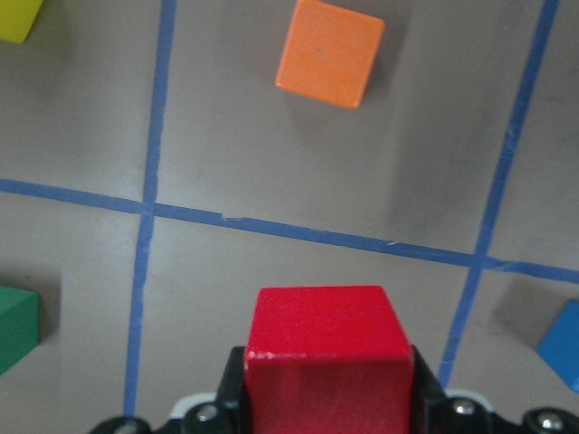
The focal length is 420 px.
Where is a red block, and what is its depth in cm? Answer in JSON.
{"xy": [330, 362], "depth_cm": 12.1}
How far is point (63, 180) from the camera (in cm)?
30.6
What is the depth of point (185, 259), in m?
0.317
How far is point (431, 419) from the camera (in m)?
0.113
